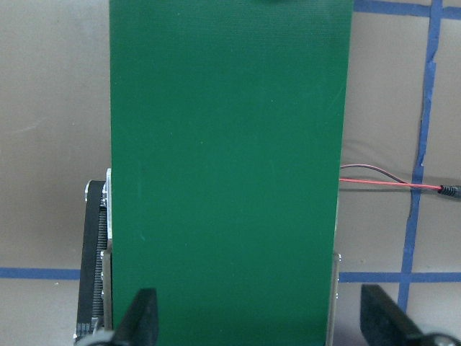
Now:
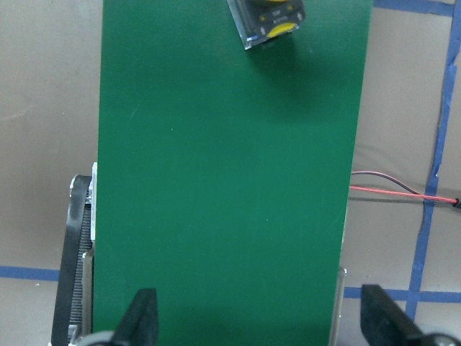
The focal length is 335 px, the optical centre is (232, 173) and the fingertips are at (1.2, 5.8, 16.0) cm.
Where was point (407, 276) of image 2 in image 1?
[399, 259]
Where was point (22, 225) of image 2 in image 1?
[40, 229]
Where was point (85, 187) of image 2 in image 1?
[99, 191]
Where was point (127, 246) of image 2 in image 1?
[141, 244]
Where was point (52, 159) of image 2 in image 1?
[65, 167]
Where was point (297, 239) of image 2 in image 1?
[294, 232]
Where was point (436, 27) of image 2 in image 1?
[414, 27]
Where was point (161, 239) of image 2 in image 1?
[172, 237]
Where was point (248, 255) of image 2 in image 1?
[250, 251]
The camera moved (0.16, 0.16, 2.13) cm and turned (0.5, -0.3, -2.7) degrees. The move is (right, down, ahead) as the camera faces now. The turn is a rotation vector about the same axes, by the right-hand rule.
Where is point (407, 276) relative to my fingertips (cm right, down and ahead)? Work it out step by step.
Match in image 1: (399, 259)
Lens distortion: small
Without the rotation = (399, 259) rotated by (-0.5, 0.3, 2.7) degrees = (397, 270)
Disparity in x = 397 - 407 = -10 px
Pixels from centre = 397 - 232 = 165 px
Depth = (focal length × move right - pixels from centre × move ahead) / disparity = (335 × 0.16 - 165 × 2.13) / (-10) = (53.6 - 351.45) / (-10) = -297.85 / (-10) = 29.8 cm
Right of the camera = (x - centre x) × depth / focal length = (407 - 232) × 29.8 / 335 = 15.6 cm
Down from the camera = (y - centre y) × depth / focal length = (276 - 173) × 29.8 / 335 = 9.2 cm
Offset = (right, down, depth) - fingertips = (15.6, 9.2, 29.8) - (1.2, 5.8, 16.0) = (14.4, 3.4, 13.8) cm
Would closing now pinch that exact spot? no
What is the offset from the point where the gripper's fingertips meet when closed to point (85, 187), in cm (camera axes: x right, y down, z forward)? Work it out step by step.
Match in image 1: (99, 191)
Lens distortion: small
Without the rotation = (99, 191) rotated by (-0.5, 0.3, 2.7) degrees = (100, 188)
Disparity in x = 100 - 85 = 15 px
Pixels from centre = 100 - 232 = -132 px
Depth = (focal length × move right - pixels from centre × move ahead) / disparity = (335 × 0.16 - (-132) × 2.13) / 15 = (53.6 - (-281.16)) / 15 = 334.76 / 15 = 22.3 cm
Right of the camera = (x - centre x) × depth / focal length = (85 - 232) × 22.3 / 335 = -9.8 cm
Down from the camera = (y - centre y) × depth / focal length = (187 - 173) × 22.3 / 335 = 0.9 cm
Offset = (right, down, depth) - fingertips = (-9.8, 0.9, 22.3) - (1.2, 5.8, 16.0) = (-11.0, -4.9, 6.3) cm
Would closing now pinch that exact spot? no
